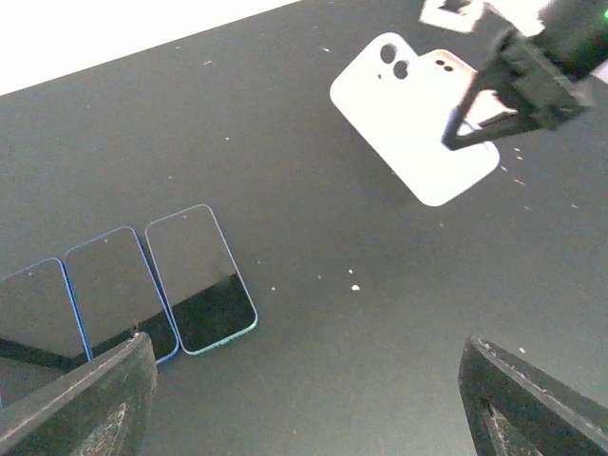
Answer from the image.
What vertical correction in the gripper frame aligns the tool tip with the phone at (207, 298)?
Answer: 5.5 inches down
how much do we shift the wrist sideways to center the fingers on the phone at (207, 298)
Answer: 3.8 inches left
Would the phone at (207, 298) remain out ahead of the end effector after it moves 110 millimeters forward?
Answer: yes
